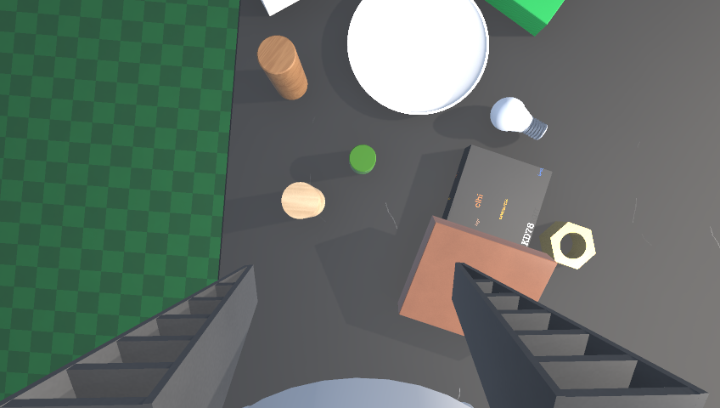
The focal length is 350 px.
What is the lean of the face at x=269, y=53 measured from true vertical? ~90 degrees
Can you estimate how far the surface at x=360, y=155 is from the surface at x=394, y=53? ~4.3 inches
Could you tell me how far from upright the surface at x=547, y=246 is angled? ~0 degrees
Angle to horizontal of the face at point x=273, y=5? ~90 degrees
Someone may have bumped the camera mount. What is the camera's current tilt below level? ~89 degrees
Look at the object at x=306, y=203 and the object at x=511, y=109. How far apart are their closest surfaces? ~6.9 inches
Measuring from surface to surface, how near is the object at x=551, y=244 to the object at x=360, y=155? ~6.9 inches
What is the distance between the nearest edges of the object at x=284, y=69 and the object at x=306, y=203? ~3.4 inches
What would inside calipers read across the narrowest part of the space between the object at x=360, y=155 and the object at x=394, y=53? ~1.7 inches
